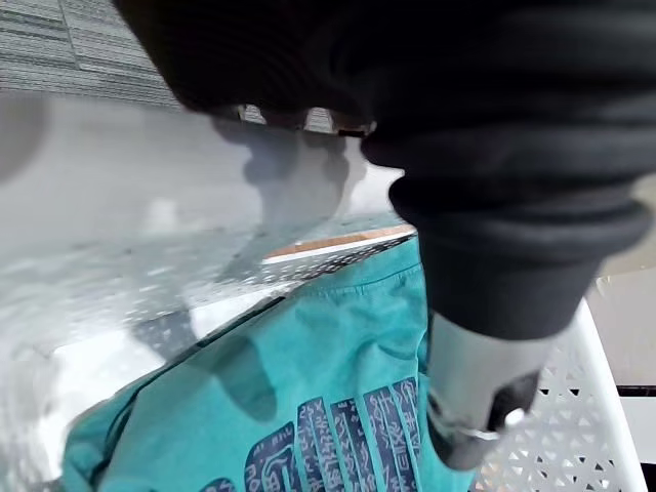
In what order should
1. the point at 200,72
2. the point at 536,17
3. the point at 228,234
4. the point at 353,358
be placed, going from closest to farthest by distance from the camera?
1. the point at 536,17
2. the point at 228,234
3. the point at 200,72
4. the point at 353,358

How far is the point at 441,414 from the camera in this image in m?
0.083

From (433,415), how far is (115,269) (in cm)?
8.6

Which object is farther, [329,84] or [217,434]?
[217,434]

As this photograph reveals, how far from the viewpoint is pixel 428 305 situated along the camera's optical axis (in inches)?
2.83

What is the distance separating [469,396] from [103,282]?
0.085 m

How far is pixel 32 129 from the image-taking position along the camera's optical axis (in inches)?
1.48

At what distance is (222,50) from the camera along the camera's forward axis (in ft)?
0.251

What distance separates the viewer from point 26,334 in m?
0.094

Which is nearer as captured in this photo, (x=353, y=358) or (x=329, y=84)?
(x=329, y=84)

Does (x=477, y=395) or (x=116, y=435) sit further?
(x=116, y=435)

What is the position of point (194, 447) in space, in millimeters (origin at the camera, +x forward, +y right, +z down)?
(139, -62, 85)

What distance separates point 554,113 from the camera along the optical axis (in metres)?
0.041

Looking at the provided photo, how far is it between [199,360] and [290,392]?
5.0cm

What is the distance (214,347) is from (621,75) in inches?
6.93

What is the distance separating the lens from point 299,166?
6.0 cm

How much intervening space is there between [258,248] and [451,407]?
0.063m

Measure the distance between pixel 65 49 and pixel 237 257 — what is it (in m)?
0.794

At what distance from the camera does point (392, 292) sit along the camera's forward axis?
0.196 m

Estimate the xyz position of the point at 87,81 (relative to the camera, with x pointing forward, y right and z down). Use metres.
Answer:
(0.589, -0.470, -0.333)

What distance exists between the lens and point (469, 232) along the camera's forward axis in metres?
0.050

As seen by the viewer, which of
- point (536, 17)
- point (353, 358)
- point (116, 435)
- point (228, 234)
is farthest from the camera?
point (353, 358)

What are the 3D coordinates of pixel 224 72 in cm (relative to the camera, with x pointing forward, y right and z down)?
(8.2, -2.9, -4.9)
